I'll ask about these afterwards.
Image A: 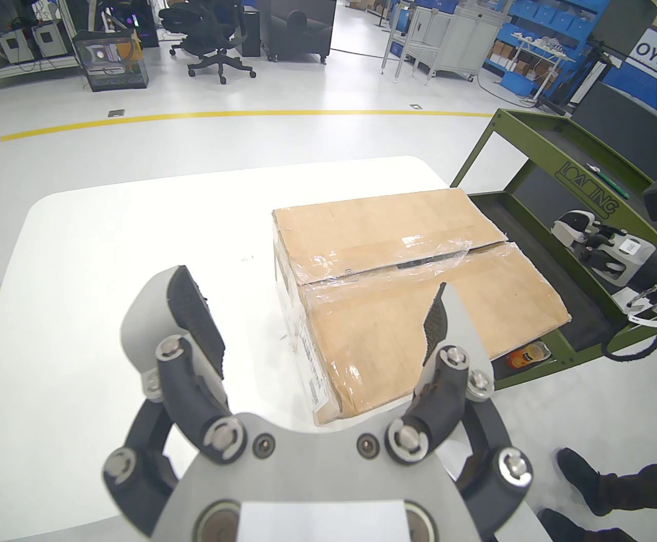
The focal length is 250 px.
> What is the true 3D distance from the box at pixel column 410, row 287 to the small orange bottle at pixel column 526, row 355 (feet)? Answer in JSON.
{"estimate_ft": 3.0}
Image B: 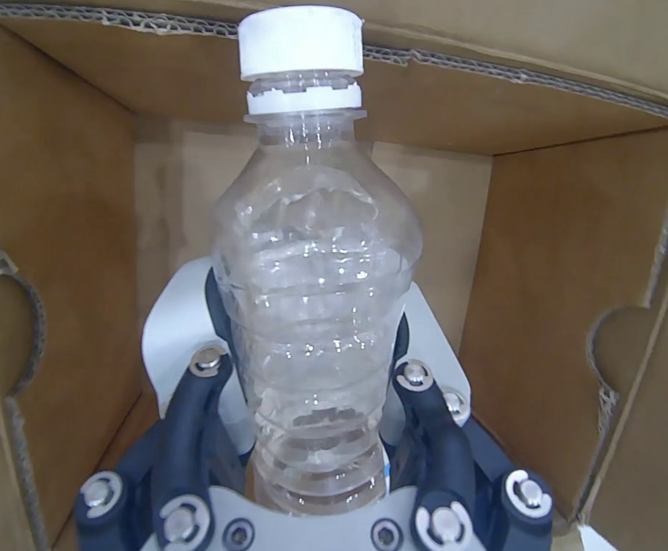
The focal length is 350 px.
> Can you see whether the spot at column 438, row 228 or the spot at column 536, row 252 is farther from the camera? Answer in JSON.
{"estimate": "spot at column 438, row 228"}
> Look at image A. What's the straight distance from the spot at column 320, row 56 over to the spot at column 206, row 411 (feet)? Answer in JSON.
{"estimate_ft": 14.4}
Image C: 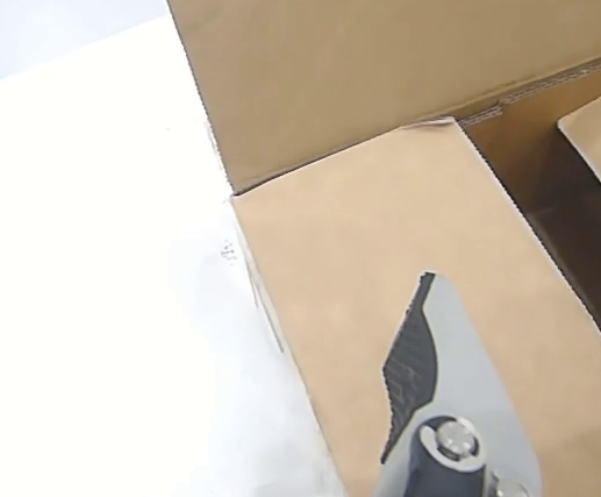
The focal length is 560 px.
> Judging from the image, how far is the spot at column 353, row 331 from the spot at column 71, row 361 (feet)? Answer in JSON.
{"estimate_ft": 0.8}
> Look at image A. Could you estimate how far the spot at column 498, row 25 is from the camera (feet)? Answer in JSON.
{"estimate_ft": 10.0}
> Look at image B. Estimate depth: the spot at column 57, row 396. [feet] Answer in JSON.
{"estimate_ft": 0.5}
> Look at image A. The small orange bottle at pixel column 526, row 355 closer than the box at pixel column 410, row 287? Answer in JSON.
{"estimate": false}
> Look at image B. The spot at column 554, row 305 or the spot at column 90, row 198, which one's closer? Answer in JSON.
{"estimate": "spot at column 90, row 198"}
